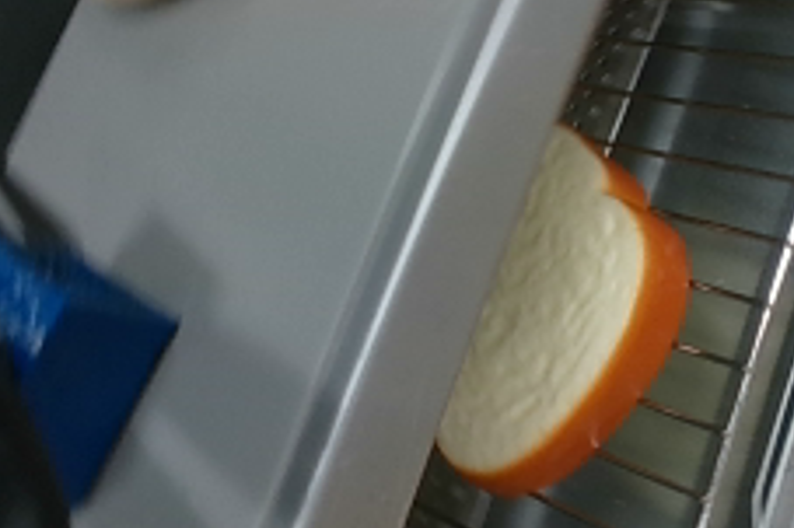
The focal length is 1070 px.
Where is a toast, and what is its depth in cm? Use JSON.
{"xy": [571, 305], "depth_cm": 30.3}
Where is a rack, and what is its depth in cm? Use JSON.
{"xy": [764, 166], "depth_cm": 38.3}
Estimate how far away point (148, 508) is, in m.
0.244
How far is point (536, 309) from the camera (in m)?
0.310
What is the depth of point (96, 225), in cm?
30.0
